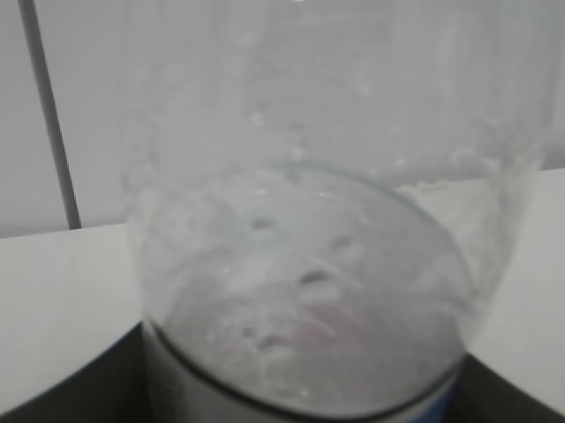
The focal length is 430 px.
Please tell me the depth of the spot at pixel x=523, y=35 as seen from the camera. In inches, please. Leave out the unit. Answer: 14.6
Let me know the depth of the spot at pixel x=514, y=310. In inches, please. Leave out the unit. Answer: 10.7
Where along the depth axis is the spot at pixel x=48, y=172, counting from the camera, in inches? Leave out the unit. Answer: 11.9
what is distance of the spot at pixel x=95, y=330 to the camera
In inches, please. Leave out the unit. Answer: 9.4
